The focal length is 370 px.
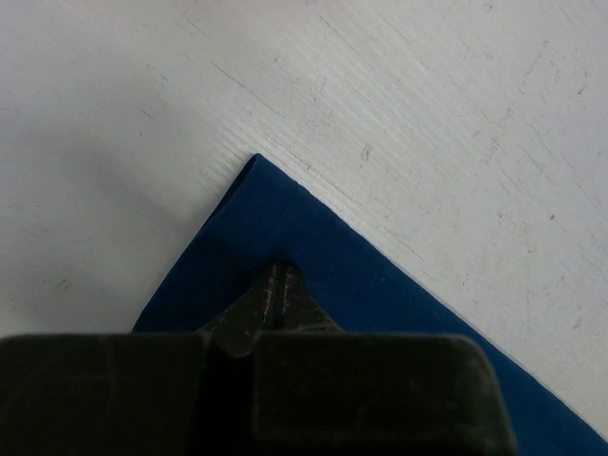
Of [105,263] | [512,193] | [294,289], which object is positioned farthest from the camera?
[512,193]

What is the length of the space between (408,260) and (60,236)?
139 mm

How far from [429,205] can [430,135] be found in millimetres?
31

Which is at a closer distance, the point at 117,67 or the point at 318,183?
the point at 117,67

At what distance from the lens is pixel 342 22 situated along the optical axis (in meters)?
0.143

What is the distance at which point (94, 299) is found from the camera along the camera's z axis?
0.439 feet

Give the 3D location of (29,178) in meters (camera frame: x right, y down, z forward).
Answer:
(-0.088, -0.018, 0.122)

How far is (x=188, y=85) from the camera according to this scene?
0.429 ft

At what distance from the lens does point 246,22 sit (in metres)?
0.133

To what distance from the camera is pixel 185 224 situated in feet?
0.455

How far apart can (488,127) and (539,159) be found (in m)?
0.035

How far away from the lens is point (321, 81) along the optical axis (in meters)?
0.144

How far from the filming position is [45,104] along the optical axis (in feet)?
0.392

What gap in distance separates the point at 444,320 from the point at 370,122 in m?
0.101

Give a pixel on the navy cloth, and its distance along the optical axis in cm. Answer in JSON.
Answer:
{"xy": [286, 229], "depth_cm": 14.9}

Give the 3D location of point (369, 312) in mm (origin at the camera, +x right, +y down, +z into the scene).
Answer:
(33, 36, 168)

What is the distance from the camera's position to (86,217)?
12.9 cm

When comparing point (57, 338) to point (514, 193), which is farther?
point (514, 193)
